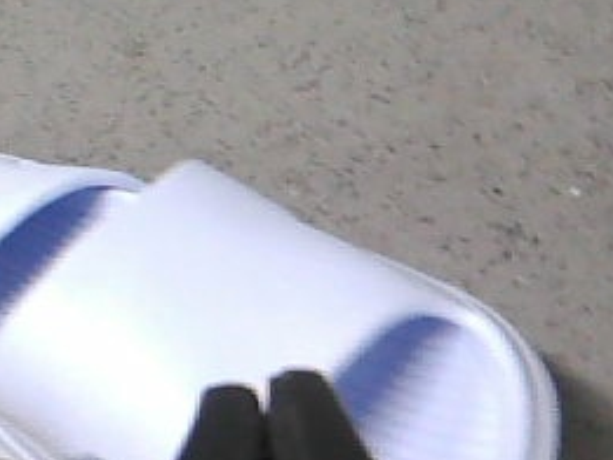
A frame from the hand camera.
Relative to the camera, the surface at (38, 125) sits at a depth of 47.3 centimeters.
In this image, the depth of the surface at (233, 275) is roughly 26.5 centimeters.
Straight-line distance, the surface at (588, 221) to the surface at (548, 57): 7.5 centimeters.
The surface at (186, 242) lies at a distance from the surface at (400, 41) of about 19.0 centimeters.
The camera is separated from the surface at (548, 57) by 40.6 centimeters.
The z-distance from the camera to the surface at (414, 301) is 26.1 centimeters.
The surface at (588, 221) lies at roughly 35.9 centimeters from the camera.
